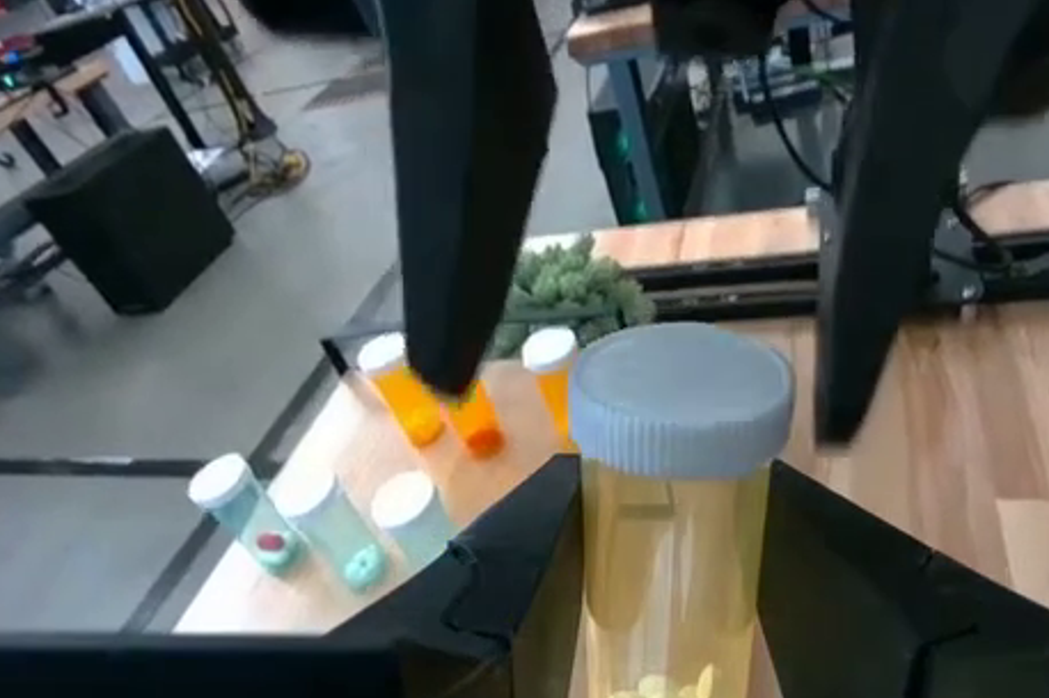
<question>Is the white cap near column 679, row 383 the wrong answer to 'which is more to the left in this image, the white cap near column 679, row 383 or the yellow medicine bottle near column 383, row 346?'</question>
<answer>yes</answer>
<question>An instruction says 'move ___ from the yellow medicine bottle near column 383, row 346 to reach the white cap near column 679, row 383' in the camera's view. Which word would make it wrong, right or left?</question>
<answer>left</answer>
<question>Advising a photographer using on-camera flash on two matching objects: which risks being overexposed, the white cap near column 679, row 383 or the yellow medicine bottle near column 383, row 346?</question>
<answer>the white cap</answer>
<question>With +z pointing forward from the camera, does the yellow medicine bottle near column 383, row 346 have the lesser z coordinate compared with the white cap near column 679, row 383?</question>
<answer>no</answer>
